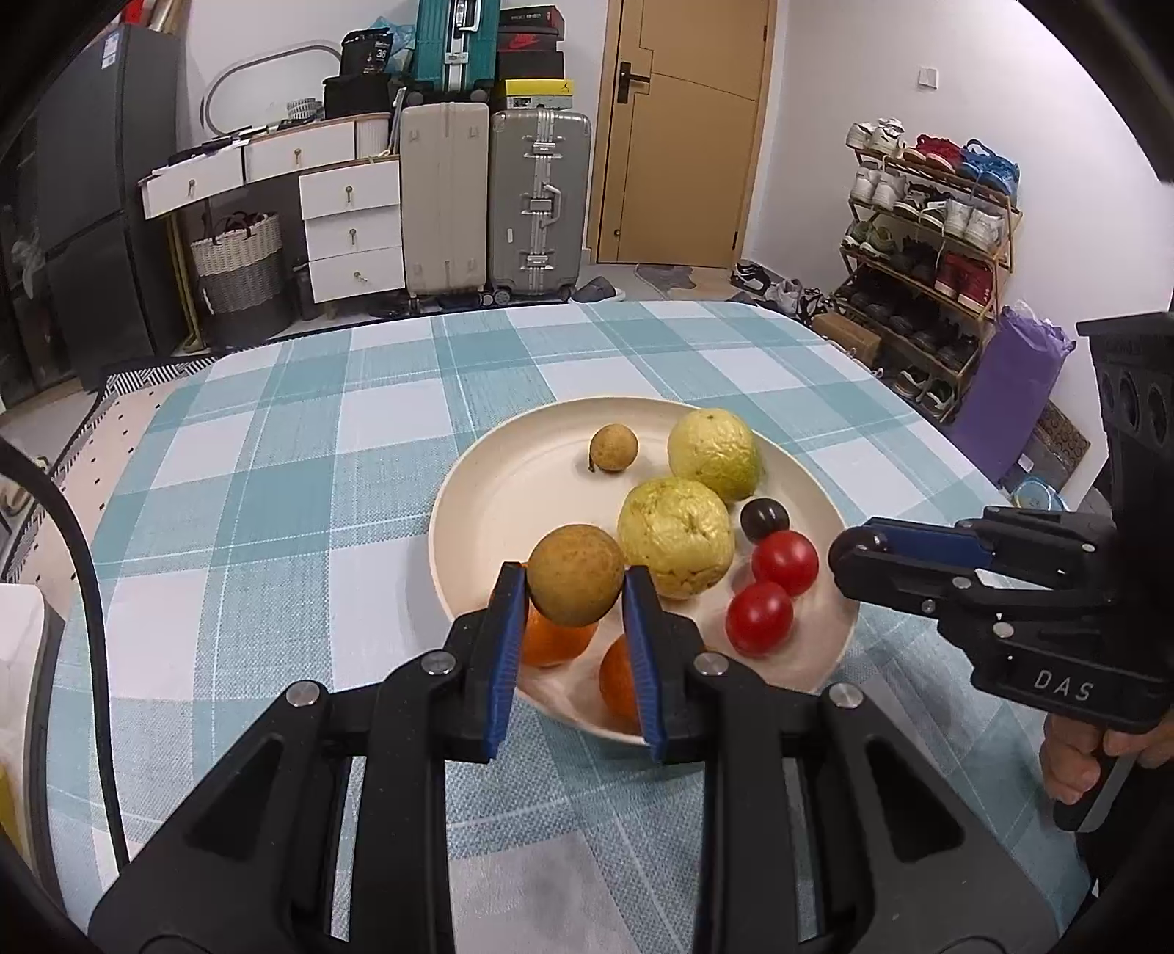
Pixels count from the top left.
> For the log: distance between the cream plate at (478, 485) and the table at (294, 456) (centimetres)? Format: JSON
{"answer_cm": 14.6}
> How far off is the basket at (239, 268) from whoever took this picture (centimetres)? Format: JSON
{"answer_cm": 123.4}
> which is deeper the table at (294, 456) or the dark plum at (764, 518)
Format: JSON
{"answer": "table"}
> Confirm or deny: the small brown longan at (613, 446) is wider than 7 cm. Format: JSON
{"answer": false}
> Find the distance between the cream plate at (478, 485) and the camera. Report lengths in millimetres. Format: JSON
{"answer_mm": 242}
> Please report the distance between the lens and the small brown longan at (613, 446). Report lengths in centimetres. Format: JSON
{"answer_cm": 26.4}
